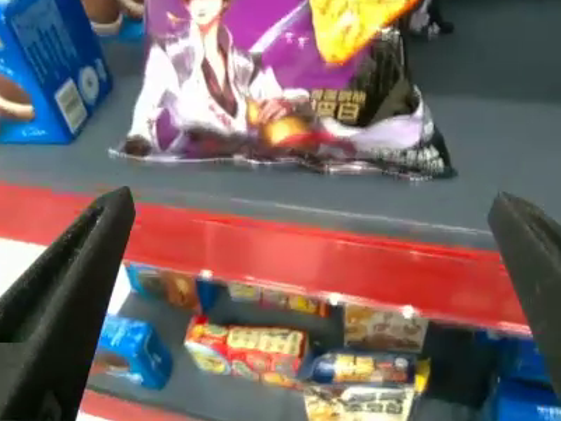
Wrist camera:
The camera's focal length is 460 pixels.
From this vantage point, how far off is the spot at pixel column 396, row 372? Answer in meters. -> 0.44 m
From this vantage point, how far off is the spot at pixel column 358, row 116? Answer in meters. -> 0.24 m
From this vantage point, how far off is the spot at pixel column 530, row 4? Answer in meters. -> 0.38 m
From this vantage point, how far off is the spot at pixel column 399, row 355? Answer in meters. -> 0.46 m
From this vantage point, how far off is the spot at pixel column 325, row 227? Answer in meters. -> 0.25 m
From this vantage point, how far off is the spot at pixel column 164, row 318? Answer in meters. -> 0.64 m
